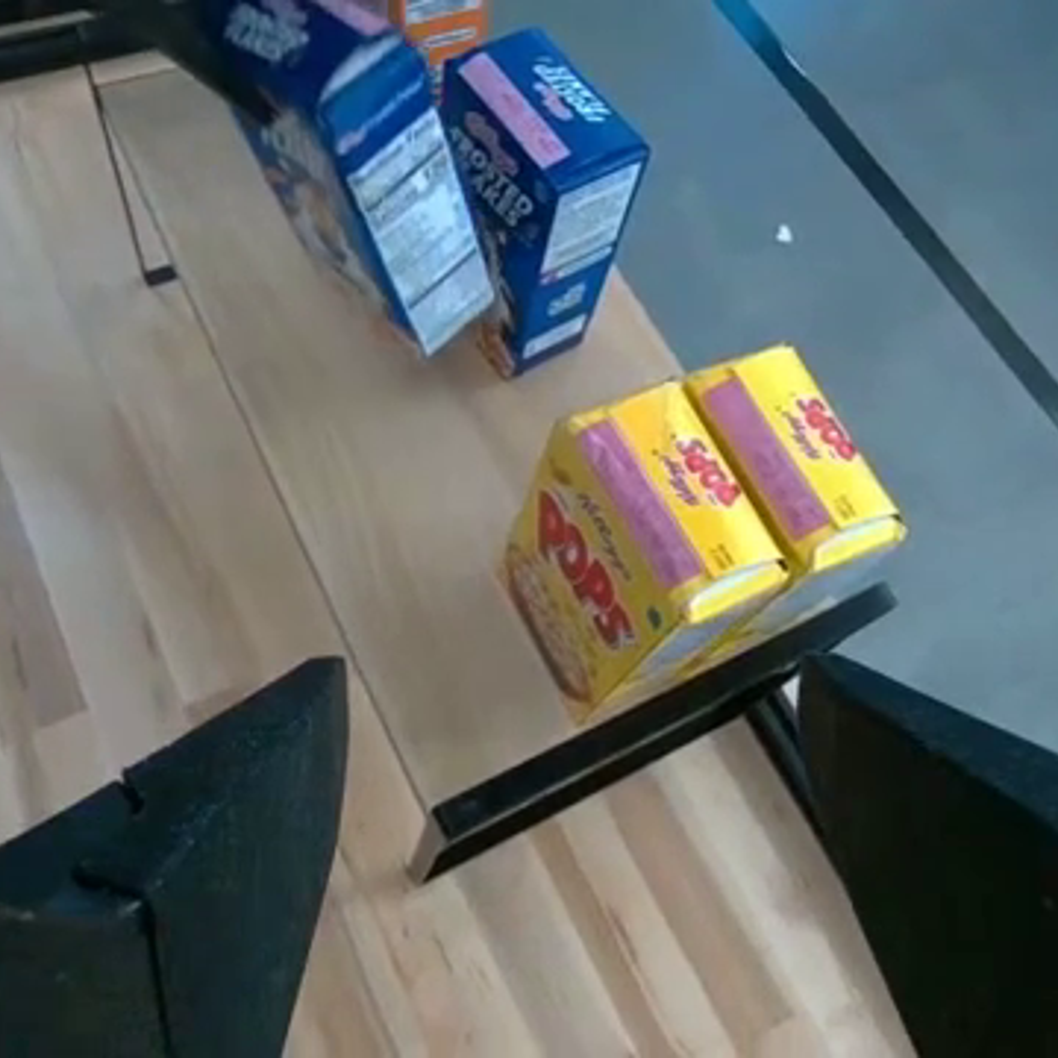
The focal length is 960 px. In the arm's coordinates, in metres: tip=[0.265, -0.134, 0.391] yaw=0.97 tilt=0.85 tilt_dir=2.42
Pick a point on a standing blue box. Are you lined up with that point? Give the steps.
Standing blue box: pixel (545, 192)
Spot straight below the gripper: (411, 945)
Offset right in the image ~ 0.024 m
Offset up in the image ~ 0.226 m
Image right, in the arm's axes = (cos(yaw), sin(yaw)) = (cos(0.97), sin(0.97)) = (0.565, 0.825)
Image up, in the arm's axes = (-sin(yaw), cos(yaw)) = (-0.825, 0.565)
Move = offset right * image right + offset up * image up = 0.024 * (0.565, 0.825) + 0.226 * (-0.825, 0.565) = (-0.173, 0.147) m
New position = tip + move = (0.265, -0.134) + (-0.173, 0.147) = (0.092, 0.013) m
Length of the move = sqrt((-0.173)**2 + 0.147**2) = 0.227 m
Lined up (within 0.02 m)? 0.227 >= 0.02, so no
